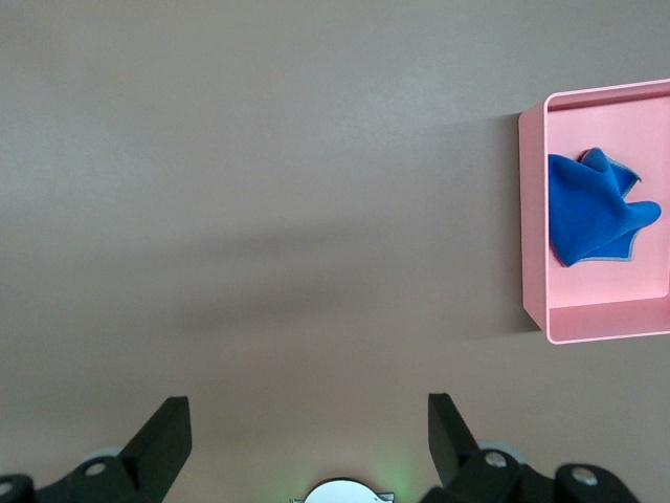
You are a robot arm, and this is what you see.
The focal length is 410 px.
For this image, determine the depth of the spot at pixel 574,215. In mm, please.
555 millimetres

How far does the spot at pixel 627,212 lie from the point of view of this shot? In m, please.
0.511 metres

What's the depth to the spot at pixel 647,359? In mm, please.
642 millimetres

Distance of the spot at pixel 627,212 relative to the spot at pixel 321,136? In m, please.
0.417 metres

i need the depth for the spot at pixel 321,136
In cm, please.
58.9 centimetres

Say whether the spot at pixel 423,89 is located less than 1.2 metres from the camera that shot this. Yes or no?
yes

